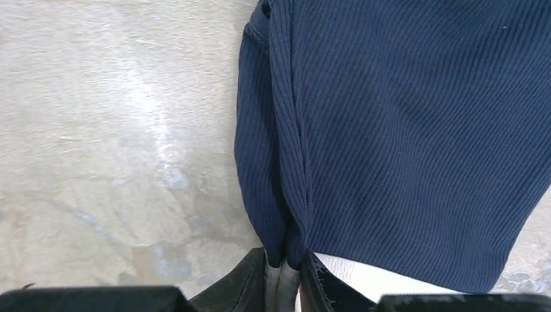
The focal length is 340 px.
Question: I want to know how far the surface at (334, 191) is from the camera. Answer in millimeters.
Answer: approximately 144 millimeters

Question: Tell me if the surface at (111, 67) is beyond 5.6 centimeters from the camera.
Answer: yes

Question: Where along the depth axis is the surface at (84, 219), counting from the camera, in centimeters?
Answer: approximately 14.9 centimeters

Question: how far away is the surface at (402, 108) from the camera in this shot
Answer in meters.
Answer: approximately 0.137 meters

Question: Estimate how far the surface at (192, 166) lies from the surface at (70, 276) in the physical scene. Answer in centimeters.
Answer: approximately 8.2 centimeters

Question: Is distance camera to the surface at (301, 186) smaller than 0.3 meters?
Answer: yes

